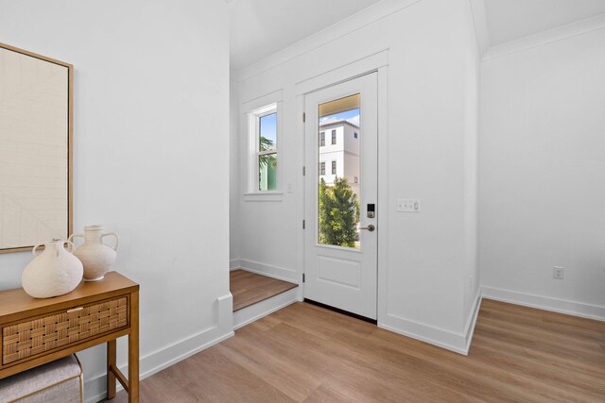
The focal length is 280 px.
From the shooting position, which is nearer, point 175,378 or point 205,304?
point 175,378

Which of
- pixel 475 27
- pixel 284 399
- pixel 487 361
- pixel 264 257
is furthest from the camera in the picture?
pixel 264 257

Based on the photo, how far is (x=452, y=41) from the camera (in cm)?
214

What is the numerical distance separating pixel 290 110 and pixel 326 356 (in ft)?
8.18

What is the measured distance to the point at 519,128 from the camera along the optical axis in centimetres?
308

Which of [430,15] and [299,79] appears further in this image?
[299,79]

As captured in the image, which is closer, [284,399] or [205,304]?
[284,399]

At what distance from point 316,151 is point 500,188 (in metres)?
2.15

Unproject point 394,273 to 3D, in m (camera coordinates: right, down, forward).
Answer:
(0.80, 0.62, 2.44)

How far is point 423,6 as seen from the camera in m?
2.27

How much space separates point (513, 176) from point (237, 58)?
3521 mm

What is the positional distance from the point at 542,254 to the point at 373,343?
2191mm

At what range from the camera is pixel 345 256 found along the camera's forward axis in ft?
9.07

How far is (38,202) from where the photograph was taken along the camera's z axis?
140 cm

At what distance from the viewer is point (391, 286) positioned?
2.46 meters

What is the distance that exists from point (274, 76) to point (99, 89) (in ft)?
7.01

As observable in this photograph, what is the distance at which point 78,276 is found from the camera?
1267mm

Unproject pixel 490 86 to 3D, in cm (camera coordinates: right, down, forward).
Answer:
(216, -133, 323)

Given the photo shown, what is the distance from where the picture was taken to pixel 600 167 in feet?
8.82

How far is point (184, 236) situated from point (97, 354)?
0.82m

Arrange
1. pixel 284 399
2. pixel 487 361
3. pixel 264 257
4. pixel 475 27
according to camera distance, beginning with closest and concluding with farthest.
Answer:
pixel 284 399, pixel 487 361, pixel 475 27, pixel 264 257

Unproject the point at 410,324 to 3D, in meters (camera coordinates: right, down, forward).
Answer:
(0.90, 1.03, 2.34)

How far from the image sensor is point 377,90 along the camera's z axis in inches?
99.8
